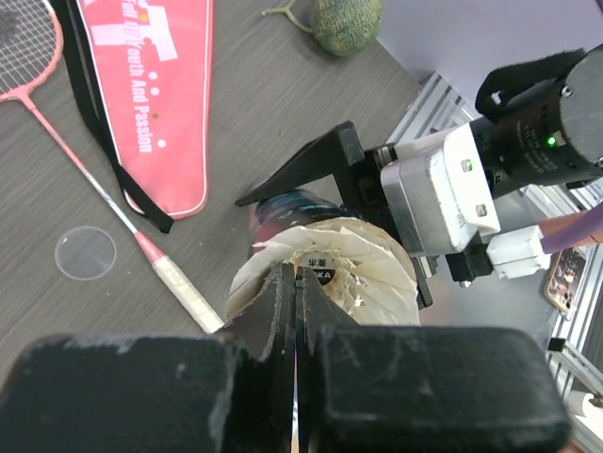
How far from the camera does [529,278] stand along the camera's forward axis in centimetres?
73.6

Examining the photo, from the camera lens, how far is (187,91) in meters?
0.519

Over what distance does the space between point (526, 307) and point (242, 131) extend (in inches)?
24.73

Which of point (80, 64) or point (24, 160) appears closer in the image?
point (24, 160)

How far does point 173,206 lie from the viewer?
475mm

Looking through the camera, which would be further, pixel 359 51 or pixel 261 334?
pixel 359 51

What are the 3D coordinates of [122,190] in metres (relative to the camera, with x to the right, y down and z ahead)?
(-0.232, -0.049, 0.472)

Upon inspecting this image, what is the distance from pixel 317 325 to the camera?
0.085 meters

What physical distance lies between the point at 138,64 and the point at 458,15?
0.527m

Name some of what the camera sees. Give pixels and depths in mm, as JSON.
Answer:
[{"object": "shuttlecock", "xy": [325, 269], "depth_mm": 150}]

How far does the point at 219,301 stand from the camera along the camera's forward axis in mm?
499

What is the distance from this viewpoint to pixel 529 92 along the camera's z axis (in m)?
0.188

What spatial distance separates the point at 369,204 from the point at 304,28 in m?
0.505

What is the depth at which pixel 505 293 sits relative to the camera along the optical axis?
2.307 feet

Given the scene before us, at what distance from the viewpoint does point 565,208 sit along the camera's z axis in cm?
81.5

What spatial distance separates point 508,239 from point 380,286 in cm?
5.6

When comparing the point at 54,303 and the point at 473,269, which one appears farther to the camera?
the point at 54,303

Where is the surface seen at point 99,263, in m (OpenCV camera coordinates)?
(-0.250, 0.043, 0.451)
